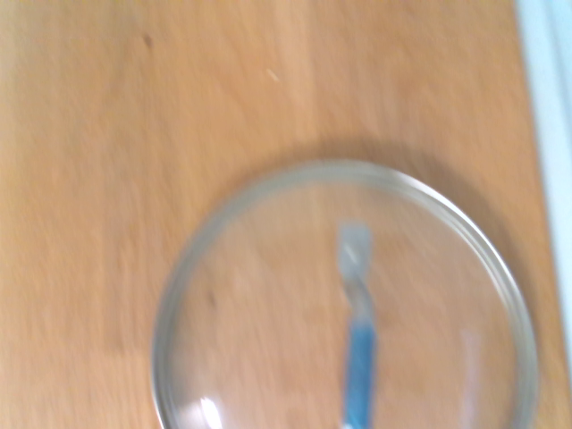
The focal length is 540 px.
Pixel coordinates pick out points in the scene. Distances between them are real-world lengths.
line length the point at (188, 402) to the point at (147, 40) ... 0.172 metres
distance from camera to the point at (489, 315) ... 0.243 metres
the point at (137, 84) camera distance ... 0.264 metres
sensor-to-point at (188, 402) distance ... 0.244 metres
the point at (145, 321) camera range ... 0.248 metres
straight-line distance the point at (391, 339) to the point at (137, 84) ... 0.170 metres
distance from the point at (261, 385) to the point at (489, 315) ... 0.106 metres
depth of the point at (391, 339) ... 0.245 metres
